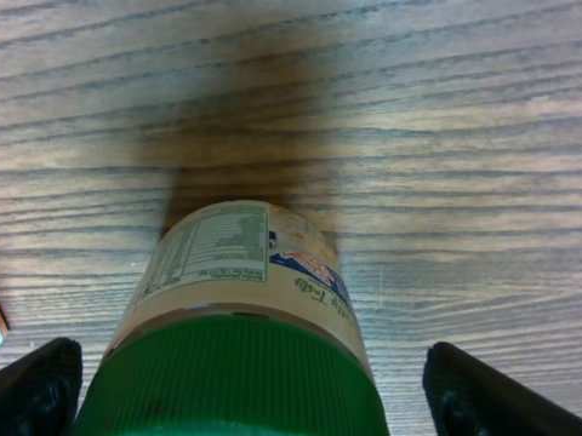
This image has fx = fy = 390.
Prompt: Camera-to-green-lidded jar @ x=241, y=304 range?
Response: 8.0 cm

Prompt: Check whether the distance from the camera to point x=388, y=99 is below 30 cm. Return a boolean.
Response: True

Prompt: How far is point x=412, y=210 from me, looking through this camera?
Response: 13.7 cm

